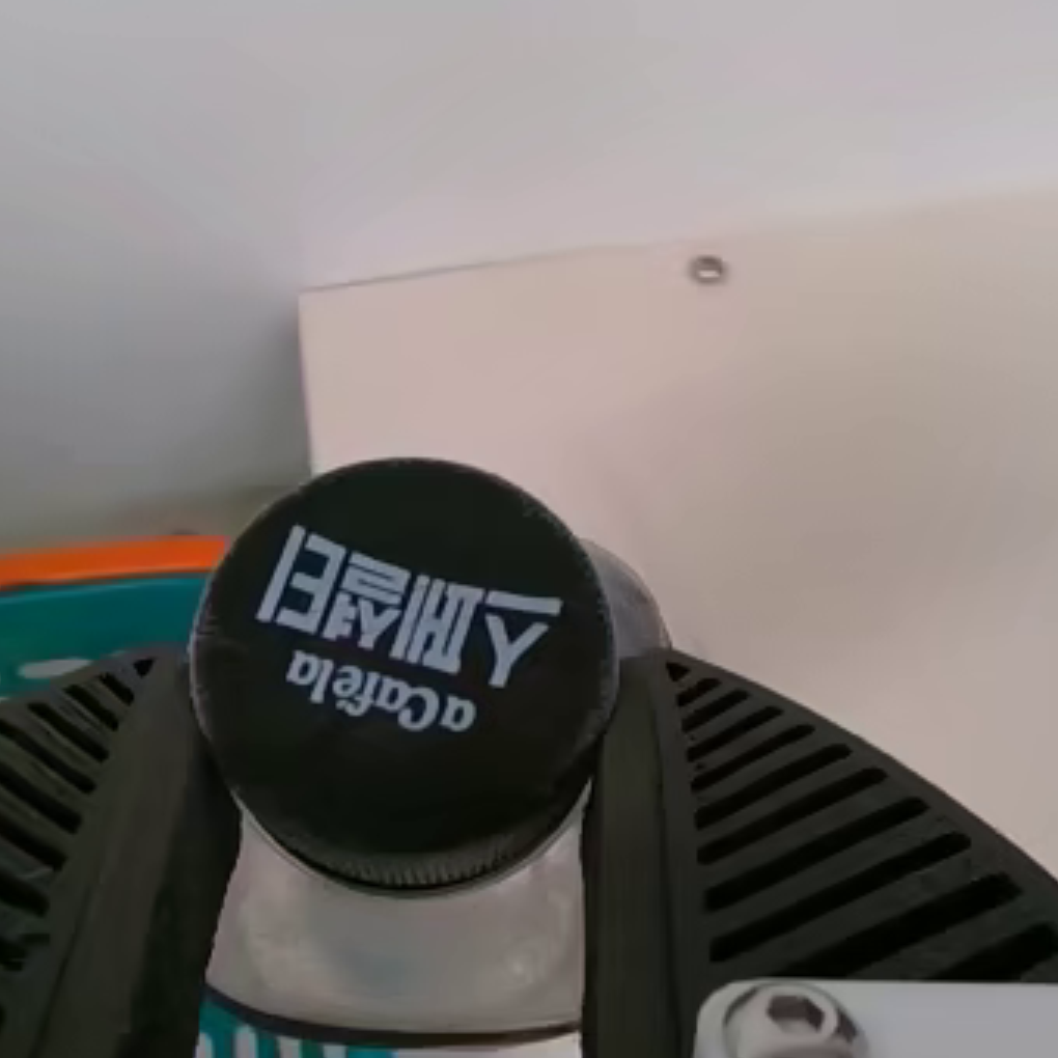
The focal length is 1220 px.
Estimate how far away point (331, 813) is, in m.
0.11
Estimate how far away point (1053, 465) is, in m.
0.45
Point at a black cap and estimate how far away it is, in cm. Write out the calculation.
Position in the image: (406, 645)
Edge pixels: (402, 462), (402, 888)
Span in the image = 888 - 462 = 426 px
Actual span ≈ 4.0 cm
Depth = focal length · actual span / span in the image = 1220 · 4.0 / 426 = 11.5 cm
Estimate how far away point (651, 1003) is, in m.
0.08
